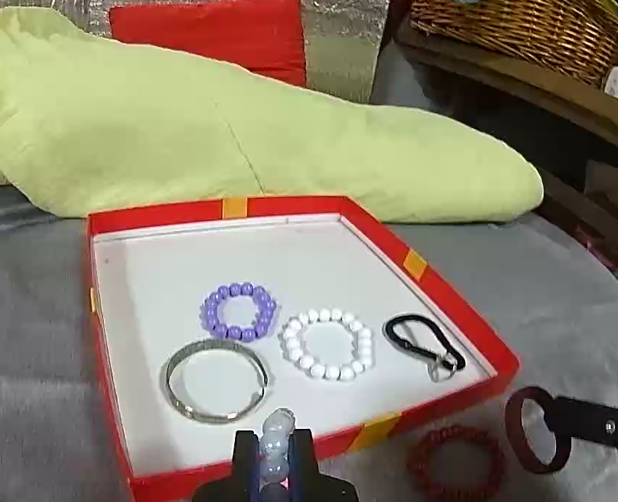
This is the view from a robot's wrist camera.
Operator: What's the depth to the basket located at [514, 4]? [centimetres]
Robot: about 65.5 cm
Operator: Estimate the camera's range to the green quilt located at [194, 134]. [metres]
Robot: about 0.423 m
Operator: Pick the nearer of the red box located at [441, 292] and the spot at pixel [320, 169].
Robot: the red box located at [441, 292]
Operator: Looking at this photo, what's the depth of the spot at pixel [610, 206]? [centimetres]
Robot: about 80.9 cm
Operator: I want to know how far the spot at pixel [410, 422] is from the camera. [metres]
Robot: about 0.247 m
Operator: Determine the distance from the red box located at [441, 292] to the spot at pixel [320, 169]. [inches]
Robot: about 7.6 in
